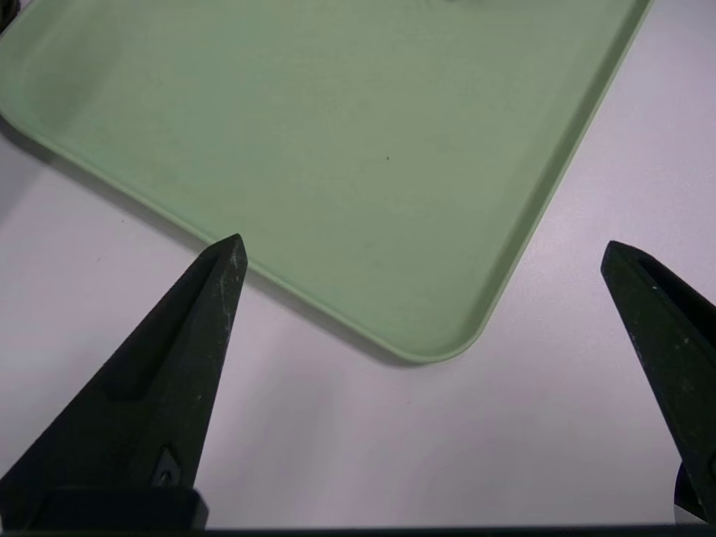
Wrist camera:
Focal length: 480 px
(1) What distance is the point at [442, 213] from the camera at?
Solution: 257 mm or so.
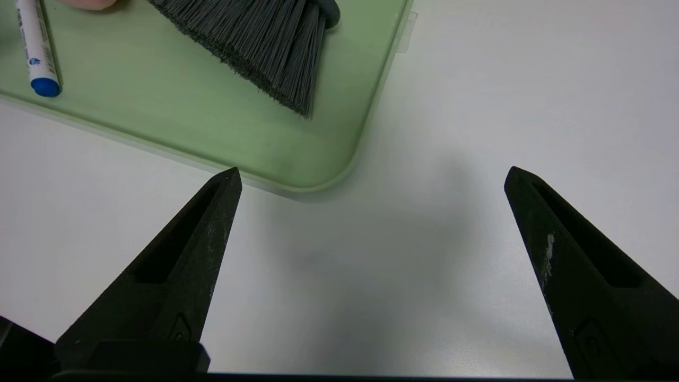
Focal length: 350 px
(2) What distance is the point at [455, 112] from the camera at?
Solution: 209 mm or so.
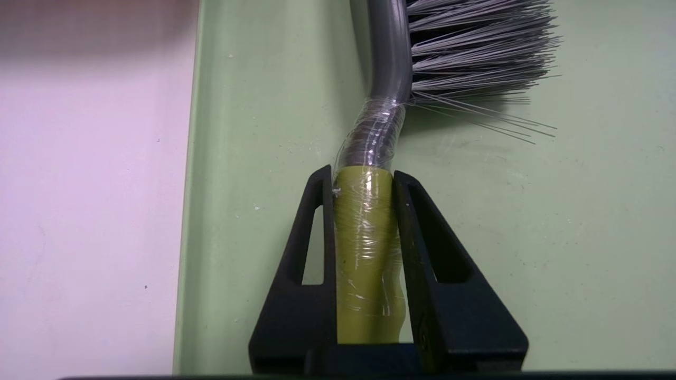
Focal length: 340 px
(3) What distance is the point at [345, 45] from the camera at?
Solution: 173 mm or so.
